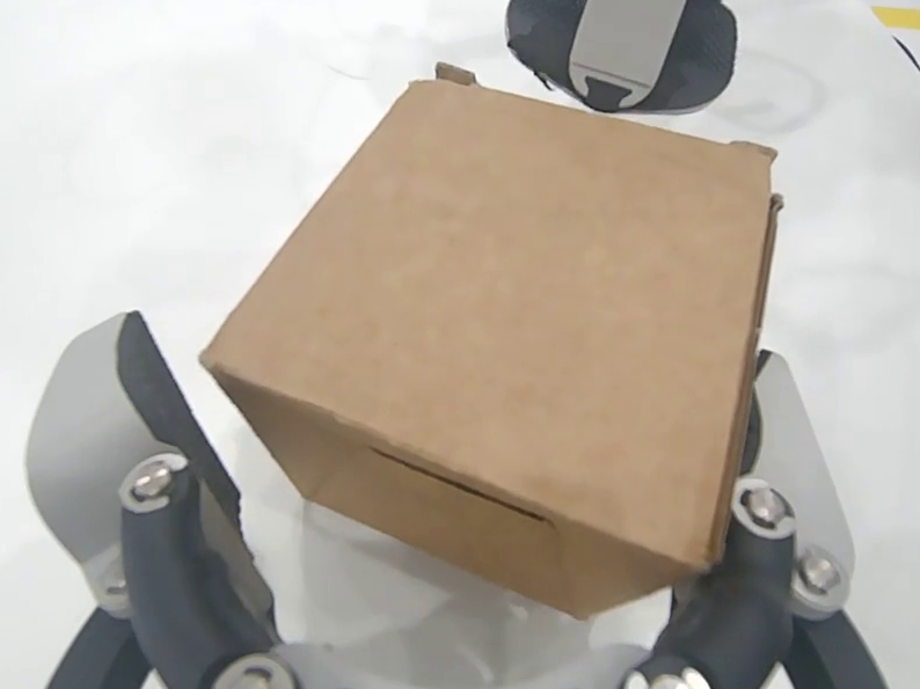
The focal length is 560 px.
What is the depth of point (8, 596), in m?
0.138
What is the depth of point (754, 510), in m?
0.080
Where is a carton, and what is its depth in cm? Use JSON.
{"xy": [513, 313], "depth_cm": 9.4}
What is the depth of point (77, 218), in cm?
20.4
